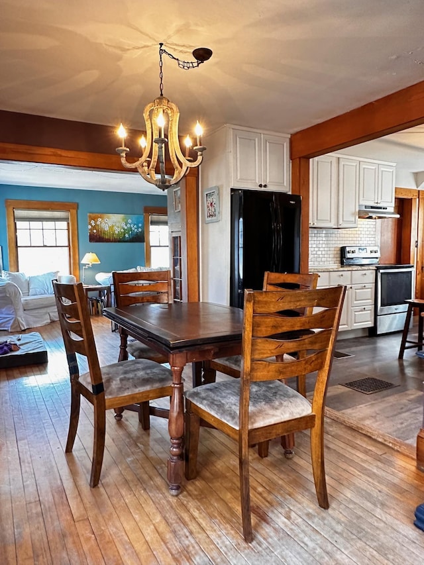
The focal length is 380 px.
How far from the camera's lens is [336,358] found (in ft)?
13.2

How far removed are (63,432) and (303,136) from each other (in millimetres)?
3397

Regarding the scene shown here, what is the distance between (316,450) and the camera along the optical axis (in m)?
1.64

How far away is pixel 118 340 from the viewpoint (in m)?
4.96

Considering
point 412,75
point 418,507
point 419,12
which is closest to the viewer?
point 418,507

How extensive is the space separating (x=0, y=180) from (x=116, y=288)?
5.73 metres

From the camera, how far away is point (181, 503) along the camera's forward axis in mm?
1698

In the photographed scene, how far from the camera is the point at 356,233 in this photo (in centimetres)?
551

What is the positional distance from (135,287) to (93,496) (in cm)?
145

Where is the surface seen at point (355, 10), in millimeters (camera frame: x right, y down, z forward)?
(725, -1374, 1906)

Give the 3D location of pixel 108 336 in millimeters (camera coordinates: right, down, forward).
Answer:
(-1463, 757, 5320)

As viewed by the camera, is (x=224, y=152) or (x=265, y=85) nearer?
(x=265, y=85)

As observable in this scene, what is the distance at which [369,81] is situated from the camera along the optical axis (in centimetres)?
269

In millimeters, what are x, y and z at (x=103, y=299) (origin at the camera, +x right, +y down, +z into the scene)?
(-2163, 329, 7480)

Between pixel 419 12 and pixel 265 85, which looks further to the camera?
pixel 265 85

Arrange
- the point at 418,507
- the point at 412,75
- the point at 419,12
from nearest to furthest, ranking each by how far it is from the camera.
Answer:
the point at 418,507 → the point at 419,12 → the point at 412,75

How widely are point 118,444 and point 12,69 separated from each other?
2497 mm

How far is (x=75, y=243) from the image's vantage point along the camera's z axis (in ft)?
26.3

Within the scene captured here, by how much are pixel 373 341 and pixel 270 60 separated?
3599mm

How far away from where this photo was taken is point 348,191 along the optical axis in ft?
16.1

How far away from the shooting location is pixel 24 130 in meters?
3.29

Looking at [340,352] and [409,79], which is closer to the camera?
[409,79]

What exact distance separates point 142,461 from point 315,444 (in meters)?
0.96
